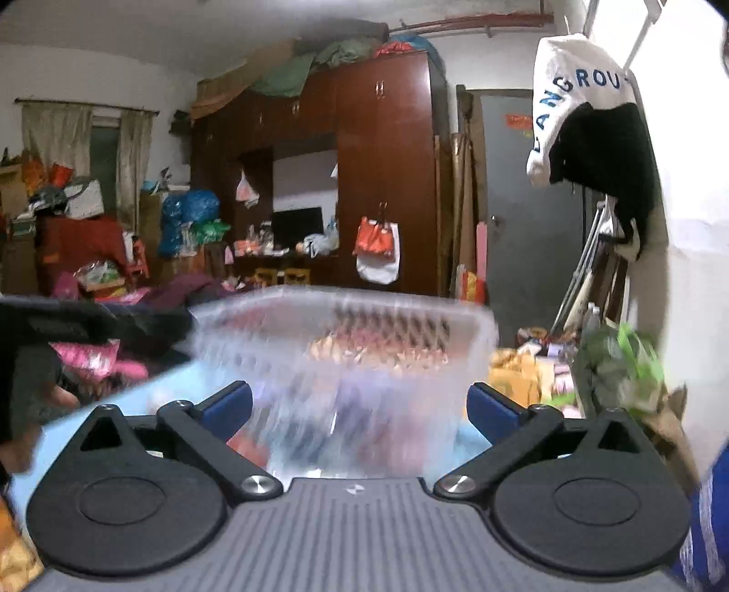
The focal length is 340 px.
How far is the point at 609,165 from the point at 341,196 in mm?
1989

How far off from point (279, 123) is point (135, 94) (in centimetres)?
202.3

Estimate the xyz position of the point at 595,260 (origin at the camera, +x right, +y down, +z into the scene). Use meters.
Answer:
(1.125, -0.214, 1.340)

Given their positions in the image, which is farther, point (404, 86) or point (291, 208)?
point (291, 208)

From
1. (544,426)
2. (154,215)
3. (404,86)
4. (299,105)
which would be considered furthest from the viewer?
(154,215)

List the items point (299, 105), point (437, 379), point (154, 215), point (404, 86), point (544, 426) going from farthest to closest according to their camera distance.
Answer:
point (154, 215) → point (299, 105) → point (404, 86) → point (437, 379) → point (544, 426)

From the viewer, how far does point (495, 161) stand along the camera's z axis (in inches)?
87.41

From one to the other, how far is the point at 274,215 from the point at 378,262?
4.414 ft

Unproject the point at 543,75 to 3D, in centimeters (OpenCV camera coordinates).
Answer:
(60.7, -76.5, 81.8)

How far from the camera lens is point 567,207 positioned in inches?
81.68

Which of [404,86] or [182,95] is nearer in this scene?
[404,86]

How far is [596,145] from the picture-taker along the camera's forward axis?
80.7cm

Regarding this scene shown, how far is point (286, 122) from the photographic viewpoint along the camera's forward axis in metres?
2.586

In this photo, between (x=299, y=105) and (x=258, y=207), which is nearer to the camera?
(x=299, y=105)

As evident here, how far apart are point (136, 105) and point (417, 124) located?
10.399 feet

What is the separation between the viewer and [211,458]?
6.0 centimetres

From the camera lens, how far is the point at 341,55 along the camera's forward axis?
7.245 ft

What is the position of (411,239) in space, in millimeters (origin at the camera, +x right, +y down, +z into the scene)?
(350, -458, 2335)

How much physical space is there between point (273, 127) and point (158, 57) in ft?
6.660

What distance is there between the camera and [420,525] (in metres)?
0.043

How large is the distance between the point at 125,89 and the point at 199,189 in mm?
1641

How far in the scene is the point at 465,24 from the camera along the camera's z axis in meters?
2.089

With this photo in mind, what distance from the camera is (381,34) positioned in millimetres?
2231
